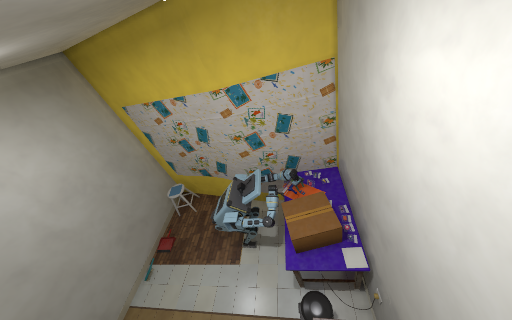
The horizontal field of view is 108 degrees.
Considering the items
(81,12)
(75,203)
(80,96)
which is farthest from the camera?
(80,96)

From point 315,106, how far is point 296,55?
0.48 m

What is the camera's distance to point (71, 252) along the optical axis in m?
1.86

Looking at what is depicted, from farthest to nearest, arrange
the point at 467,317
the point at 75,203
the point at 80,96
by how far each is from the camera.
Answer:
the point at 80,96 > the point at 75,203 > the point at 467,317

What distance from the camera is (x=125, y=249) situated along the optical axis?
237.6 centimetres

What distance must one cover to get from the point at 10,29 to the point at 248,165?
6.384 ft

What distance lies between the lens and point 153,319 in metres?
2.12

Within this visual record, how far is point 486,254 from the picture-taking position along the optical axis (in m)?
0.41

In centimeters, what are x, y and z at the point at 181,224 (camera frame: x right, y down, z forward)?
(-121.2, 104.9, 302.6)

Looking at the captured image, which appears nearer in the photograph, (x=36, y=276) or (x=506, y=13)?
(x=506, y=13)

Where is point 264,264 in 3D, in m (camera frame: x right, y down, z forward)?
(0.101, 1.241, 2.209)

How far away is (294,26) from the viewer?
53.62 inches

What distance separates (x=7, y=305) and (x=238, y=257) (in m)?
1.94

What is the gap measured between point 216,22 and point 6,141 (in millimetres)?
2008

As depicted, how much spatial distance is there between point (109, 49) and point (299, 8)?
1805 mm

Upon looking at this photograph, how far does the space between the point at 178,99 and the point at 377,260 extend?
7.281 ft

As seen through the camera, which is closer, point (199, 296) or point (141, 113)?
point (199, 296)

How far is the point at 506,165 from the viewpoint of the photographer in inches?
13.52

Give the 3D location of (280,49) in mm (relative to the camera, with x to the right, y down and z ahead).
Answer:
(194, -873, 1470)

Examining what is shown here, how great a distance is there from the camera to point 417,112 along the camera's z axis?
58.0cm

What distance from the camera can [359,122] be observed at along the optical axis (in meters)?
1.18

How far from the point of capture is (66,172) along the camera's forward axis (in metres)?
1.92

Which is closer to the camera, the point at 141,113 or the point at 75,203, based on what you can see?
the point at 75,203
